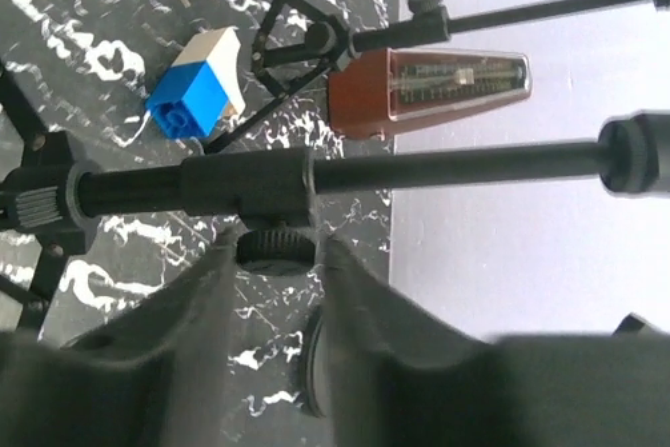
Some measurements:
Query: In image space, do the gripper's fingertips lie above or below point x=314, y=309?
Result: above
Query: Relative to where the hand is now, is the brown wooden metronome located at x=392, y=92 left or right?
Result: right
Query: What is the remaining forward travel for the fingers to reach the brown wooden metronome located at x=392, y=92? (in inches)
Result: 13.5 inches
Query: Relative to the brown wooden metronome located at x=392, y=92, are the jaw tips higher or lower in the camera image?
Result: lower
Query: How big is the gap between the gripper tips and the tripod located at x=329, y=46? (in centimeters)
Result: 24.3 centimeters
